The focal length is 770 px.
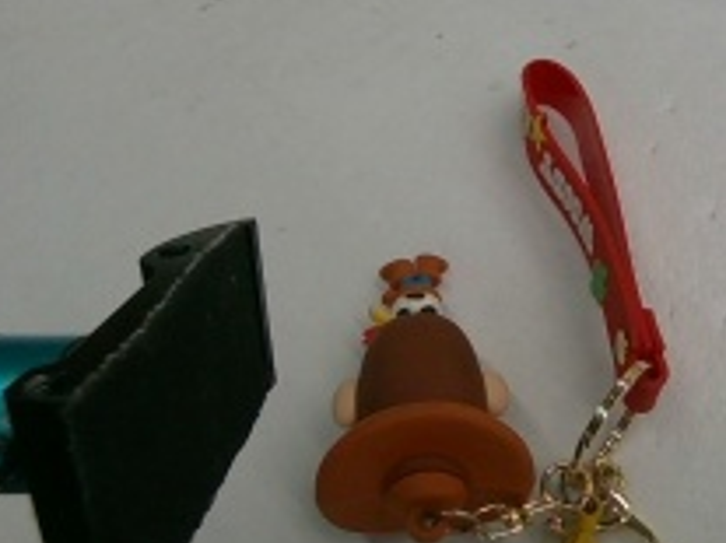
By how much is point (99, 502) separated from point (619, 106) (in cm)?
19.6

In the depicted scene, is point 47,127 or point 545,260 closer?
point 545,260

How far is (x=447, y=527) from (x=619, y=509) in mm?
37

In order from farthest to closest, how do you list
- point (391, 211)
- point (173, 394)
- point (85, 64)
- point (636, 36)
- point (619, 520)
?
point (85, 64) → point (636, 36) → point (391, 211) → point (619, 520) → point (173, 394)

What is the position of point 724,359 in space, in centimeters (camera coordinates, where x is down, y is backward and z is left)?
(2.1, -17.0, -8.5)

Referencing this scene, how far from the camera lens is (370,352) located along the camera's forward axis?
0.543ft

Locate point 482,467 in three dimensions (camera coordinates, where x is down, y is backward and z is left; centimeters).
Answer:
(3.6, -14.2, -2.3)

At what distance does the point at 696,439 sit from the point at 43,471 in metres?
0.137

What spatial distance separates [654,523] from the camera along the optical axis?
0.500 ft

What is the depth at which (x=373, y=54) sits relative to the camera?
0.823 feet

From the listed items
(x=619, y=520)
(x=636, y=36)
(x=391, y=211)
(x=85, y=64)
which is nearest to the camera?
(x=619, y=520)

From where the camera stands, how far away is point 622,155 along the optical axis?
0.693 feet

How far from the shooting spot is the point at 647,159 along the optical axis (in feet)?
0.687

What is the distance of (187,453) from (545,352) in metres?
0.113

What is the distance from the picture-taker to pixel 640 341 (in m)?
0.157

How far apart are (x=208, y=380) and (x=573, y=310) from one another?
0.118m

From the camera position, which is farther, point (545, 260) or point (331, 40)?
point (331, 40)

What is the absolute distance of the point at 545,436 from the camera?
16.8 cm

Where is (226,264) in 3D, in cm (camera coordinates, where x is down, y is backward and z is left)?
(-0.1, -9.3, 1.5)

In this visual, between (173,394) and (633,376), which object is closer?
(173,394)

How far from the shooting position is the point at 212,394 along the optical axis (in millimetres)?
89

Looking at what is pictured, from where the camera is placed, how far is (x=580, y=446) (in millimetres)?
149
